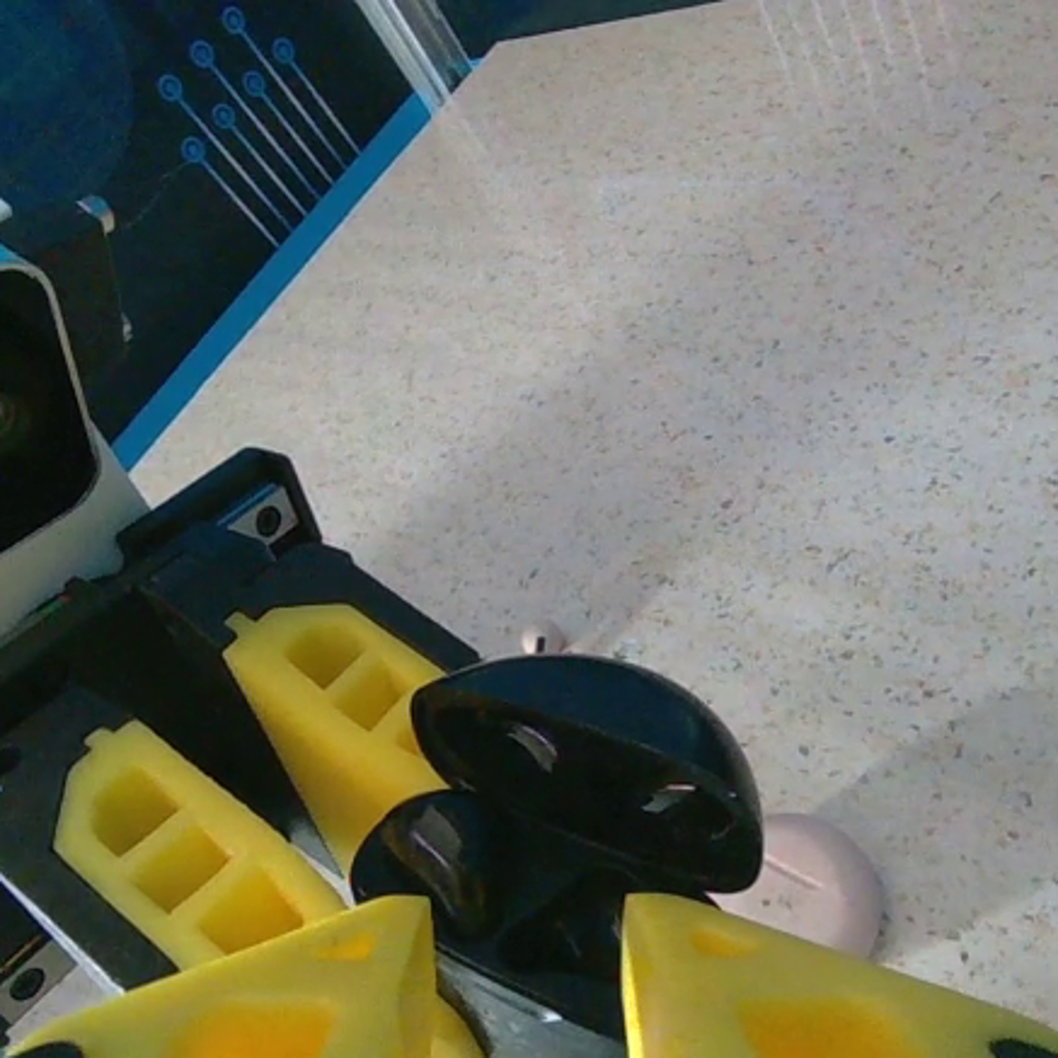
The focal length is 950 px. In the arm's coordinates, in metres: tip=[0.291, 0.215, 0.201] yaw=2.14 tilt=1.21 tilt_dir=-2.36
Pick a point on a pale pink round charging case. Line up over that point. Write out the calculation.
Pale pink round charging case: pixel (812, 877)
Going straight down, the gripper lands at: (570, 970)
Error right in the image: about -0.007 m (measured in the arm's xy plane; from this camera angle, the point appears right of the landing spot)
Error up in the image: about 0.070 m
Image right, in the arm's axes = (cos(yaw), sin(yaw)) = (cos(2.14), sin(2.14)) = (-0.539, 0.842)
Image up, in the arm's axes = (-sin(yaw), cos(yaw)) = (-0.842, -0.539)
Move = error right * image right + error up * image up = -0.007 * (-0.539, 0.842) + 0.070 * (-0.842, -0.539) = (-0.055, -0.044) m
New position = tip + move = (0.291, 0.215) + (-0.055, -0.044) = (0.236, 0.171) m
Length of the move = sqrt((-0.055)^2 + (-0.044)^2) = 0.070 m
Lined up before the move (within 0.02 m)? 0.070 >= 0.02, so no
